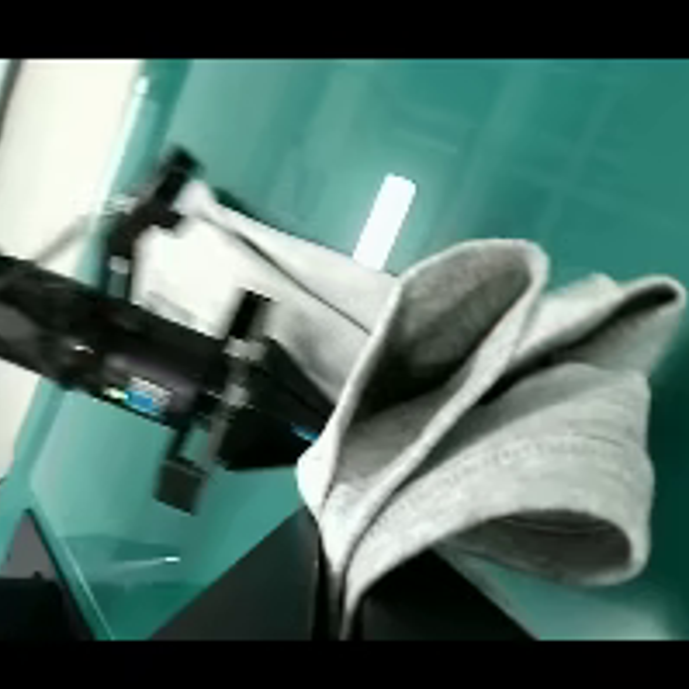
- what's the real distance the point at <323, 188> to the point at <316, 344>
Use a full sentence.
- The segment joining the point at <323, 188> and the point at <316, 344> has a length of 0.124 meters.
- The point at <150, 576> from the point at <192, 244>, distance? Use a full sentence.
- The Euclidean distance from the point at <150, 576> to the point at <192, 244> measures 0.252 meters.
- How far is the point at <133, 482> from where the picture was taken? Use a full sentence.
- The distance from the camera to the point at <133, 482> is 0.637 meters.
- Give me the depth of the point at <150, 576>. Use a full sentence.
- The z-distance from the camera to the point at <150, 576> is 0.588 meters.
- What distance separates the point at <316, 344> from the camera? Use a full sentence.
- The point at <316, 344> appears at a camera distance of 0.452 meters.
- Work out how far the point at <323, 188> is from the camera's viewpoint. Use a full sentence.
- The point at <323, 188> has a depth from the camera of 0.523 meters.
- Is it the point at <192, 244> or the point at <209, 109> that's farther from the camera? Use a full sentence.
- Seen from the camera, of the point at <192, 244> and the point at <209, 109> the further one is the point at <209, 109>.
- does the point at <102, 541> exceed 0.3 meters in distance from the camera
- Yes
